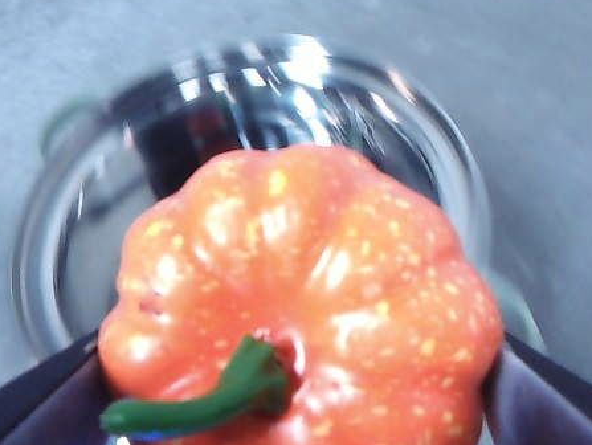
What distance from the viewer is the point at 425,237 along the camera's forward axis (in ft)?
0.37

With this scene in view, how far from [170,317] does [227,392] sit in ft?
0.07

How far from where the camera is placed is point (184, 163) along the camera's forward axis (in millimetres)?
387

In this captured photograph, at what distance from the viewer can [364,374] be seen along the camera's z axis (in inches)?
4.18

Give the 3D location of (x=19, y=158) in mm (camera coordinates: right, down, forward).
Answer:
(-246, -57, 535)

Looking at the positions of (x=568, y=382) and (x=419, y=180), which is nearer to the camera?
(x=568, y=382)

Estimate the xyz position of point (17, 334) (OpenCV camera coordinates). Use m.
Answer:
(-0.201, 0.081, 0.436)

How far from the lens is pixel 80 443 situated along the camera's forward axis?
4.51 inches

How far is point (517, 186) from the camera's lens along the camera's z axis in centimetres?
45.0

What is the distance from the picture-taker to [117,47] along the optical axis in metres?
0.61

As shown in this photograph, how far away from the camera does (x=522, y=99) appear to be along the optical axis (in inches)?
19.47

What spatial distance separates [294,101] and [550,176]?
21.7 cm

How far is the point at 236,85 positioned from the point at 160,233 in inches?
10.28

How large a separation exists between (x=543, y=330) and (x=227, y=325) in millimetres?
328

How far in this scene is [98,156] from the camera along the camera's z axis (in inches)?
14.22

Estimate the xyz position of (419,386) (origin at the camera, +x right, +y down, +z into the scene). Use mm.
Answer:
(22, 29, 106)

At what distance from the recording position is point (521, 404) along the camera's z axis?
114 millimetres

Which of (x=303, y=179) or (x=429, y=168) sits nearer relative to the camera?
(x=303, y=179)

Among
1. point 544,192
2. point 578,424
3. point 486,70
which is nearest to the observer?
point 578,424

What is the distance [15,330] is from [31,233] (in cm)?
14.6

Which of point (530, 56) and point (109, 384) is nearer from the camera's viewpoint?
point (109, 384)

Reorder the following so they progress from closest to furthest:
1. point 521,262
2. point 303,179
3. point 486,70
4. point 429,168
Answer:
point 303,179 → point 429,168 → point 521,262 → point 486,70

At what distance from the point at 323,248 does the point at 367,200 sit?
0.01 metres
